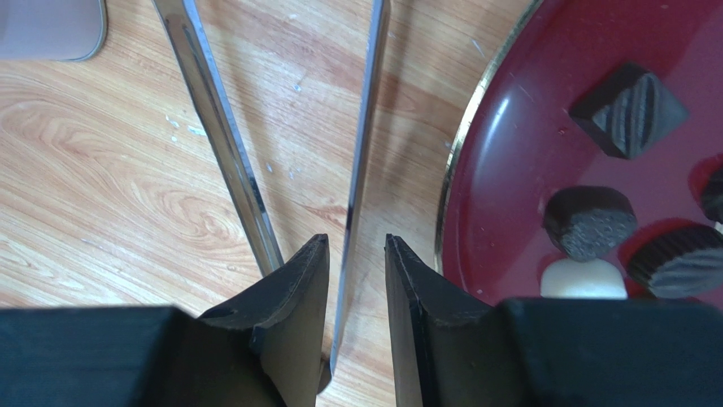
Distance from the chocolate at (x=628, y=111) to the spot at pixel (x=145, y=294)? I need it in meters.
0.255 m.
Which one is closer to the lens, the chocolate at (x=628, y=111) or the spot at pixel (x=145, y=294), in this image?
The chocolate at (x=628, y=111).
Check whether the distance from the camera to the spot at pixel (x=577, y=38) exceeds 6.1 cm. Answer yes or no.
Yes.
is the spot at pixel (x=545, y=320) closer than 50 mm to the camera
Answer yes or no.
Yes.
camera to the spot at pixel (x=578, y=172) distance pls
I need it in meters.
0.152 m.
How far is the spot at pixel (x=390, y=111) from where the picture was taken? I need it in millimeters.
156 mm.
